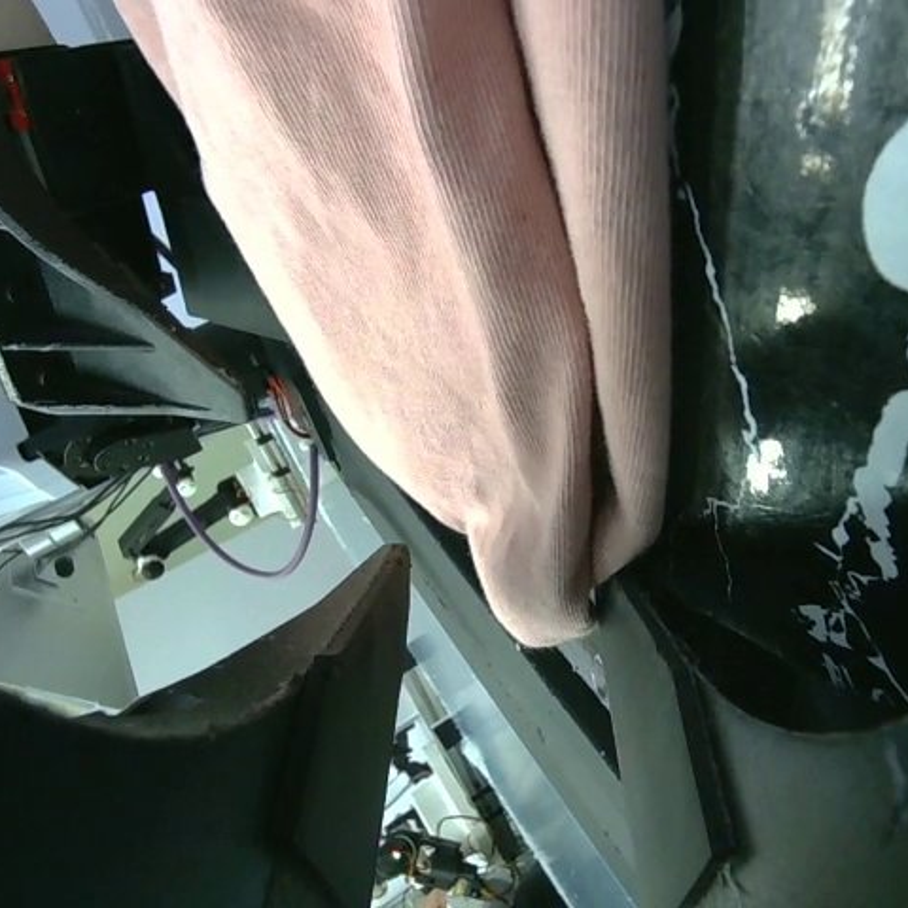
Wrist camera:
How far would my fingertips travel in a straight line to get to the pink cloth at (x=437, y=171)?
83 millimeters

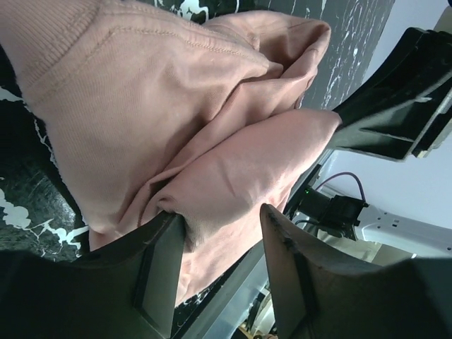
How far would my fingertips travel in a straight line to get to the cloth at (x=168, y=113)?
57 millimeters

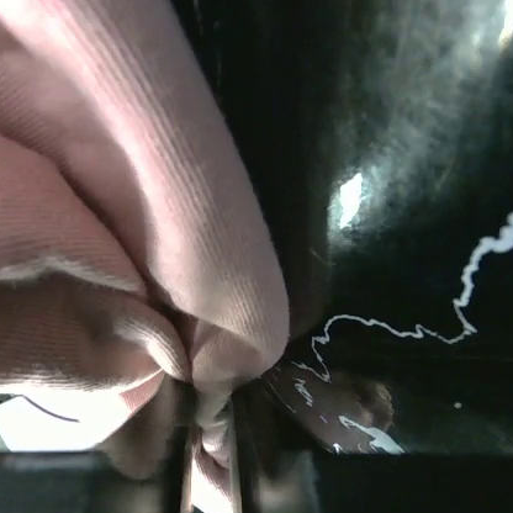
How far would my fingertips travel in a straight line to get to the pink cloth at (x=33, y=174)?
94 millimeters

